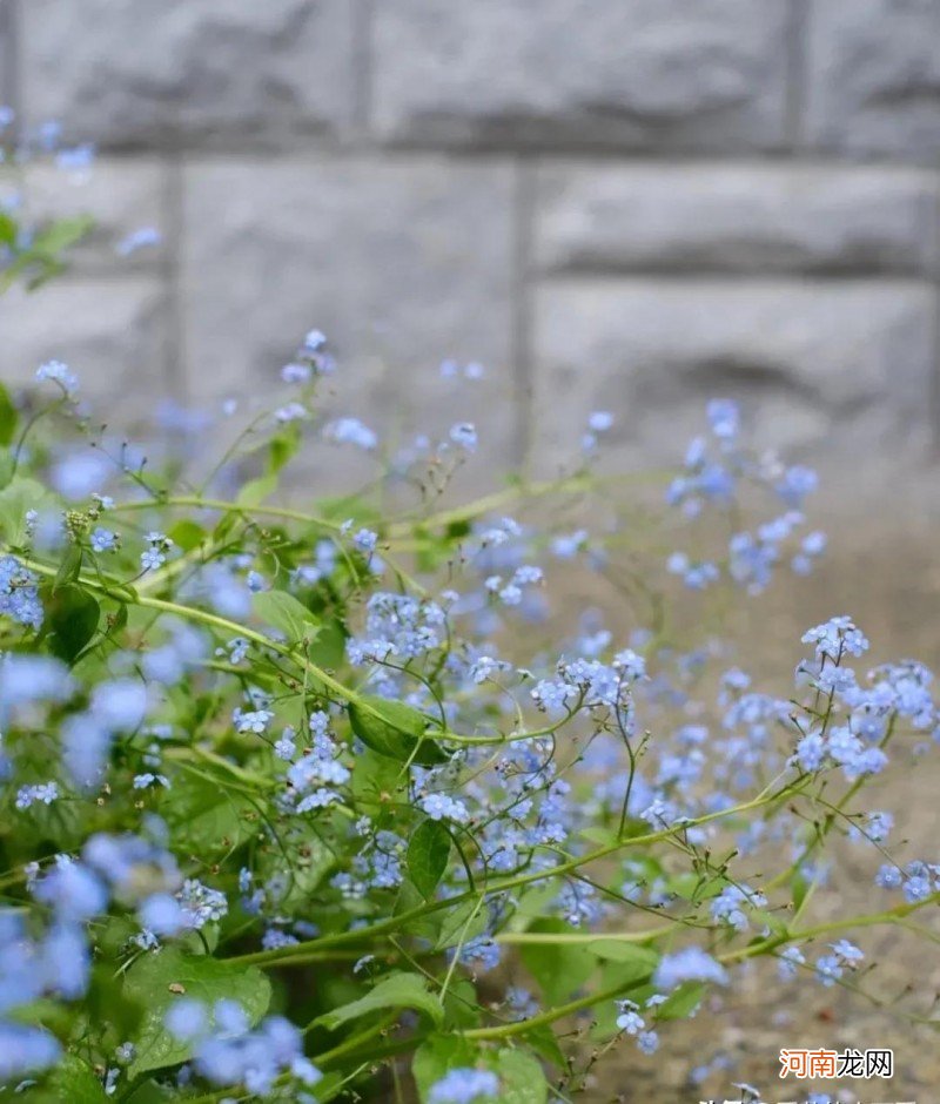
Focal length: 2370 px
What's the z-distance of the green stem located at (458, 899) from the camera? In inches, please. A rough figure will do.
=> About 40 inches from the camera.
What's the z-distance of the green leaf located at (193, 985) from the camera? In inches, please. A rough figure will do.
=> About 40 inches from the camera.
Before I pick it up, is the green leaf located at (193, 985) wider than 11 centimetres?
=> Nope.
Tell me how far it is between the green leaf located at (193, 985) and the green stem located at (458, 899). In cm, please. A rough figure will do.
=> Estimated: 12 centimetres.
